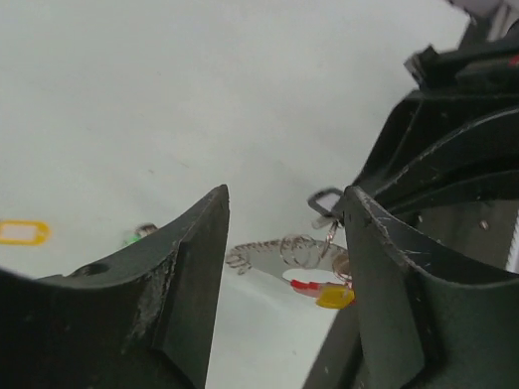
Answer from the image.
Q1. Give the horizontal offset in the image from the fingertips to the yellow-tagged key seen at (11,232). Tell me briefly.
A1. 26 cm to the left, roughly.

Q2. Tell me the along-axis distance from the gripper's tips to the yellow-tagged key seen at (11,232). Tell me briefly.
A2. 9 cm along the approach axis.

